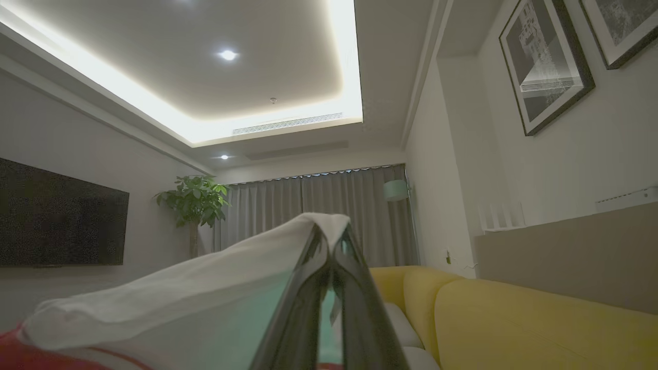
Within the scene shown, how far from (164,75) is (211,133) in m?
0.972

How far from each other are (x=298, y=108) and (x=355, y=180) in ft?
4.228

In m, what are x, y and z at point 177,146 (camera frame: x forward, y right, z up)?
(3.160, -1.913, 0.748)

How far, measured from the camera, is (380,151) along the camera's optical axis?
3.600 meters

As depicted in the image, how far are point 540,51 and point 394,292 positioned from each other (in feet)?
6.674

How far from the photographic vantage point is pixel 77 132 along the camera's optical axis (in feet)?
6.893

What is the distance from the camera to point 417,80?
2.182m

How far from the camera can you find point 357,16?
5.473 ft

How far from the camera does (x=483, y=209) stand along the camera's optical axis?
4.891ft

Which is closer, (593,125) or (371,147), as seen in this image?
(593,125)

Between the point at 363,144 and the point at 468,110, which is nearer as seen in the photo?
the point at 468,110

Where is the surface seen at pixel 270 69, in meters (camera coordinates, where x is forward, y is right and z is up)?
(2.279, -0.536, 1.231)

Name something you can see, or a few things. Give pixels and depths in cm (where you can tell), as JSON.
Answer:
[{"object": "garment", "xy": [180, 288]}, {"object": "yellow sofa", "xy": [514, 318], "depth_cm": 60.0}]

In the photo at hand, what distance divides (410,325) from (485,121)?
1.419 metres

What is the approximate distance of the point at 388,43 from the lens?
1.887 meters

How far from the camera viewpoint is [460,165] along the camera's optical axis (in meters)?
1.579

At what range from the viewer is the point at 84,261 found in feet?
6.470
